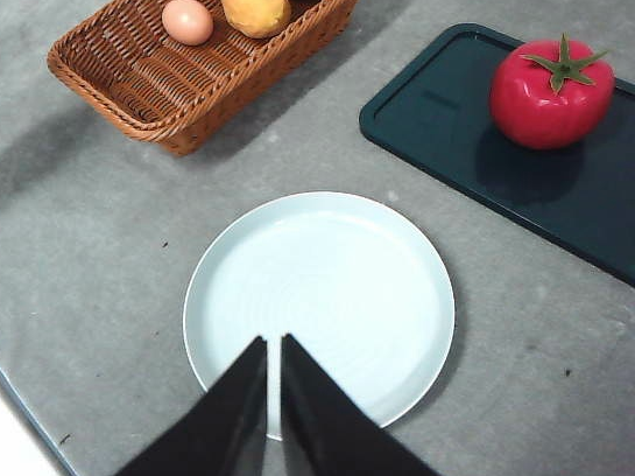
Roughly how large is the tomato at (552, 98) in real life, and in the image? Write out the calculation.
True span ≈ 7.6 cm
Edge pixels: (552, 41), (552, 148)
Apparent span = 148 - 41 = 107 px
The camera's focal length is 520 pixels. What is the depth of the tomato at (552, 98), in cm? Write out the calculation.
Distance = focal length × true span / apparent span = 520 × 7.6 / 107 = 36.9 cm
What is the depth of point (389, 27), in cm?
52.2
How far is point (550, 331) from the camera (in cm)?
33.9
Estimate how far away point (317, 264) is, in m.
0.392
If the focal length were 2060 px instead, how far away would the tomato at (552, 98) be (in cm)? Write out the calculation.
Distance = focal length × true span / apparent span = 2060 × 7.6 / 107 = 146.3 cm
